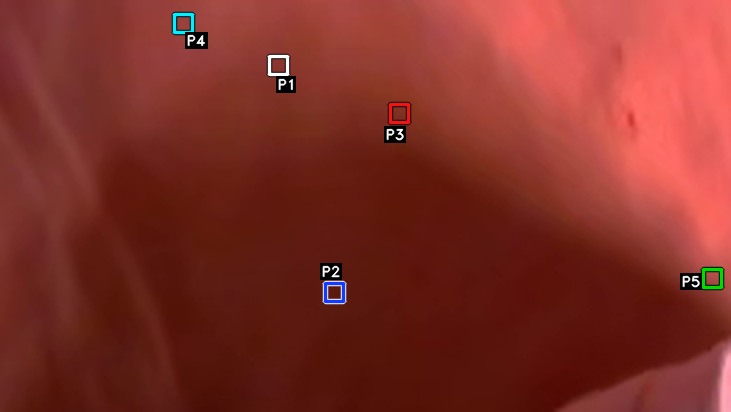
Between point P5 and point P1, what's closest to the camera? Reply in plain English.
Point P5 sits closer.
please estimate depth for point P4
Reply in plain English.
It's roughly 20.1cm from the lens.
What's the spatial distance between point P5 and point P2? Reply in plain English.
They're about 8.1cm apart.
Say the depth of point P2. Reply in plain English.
20.1cm.
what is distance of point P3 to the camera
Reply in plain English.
That's 18.7cm.
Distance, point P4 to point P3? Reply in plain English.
roughly 4.9cm
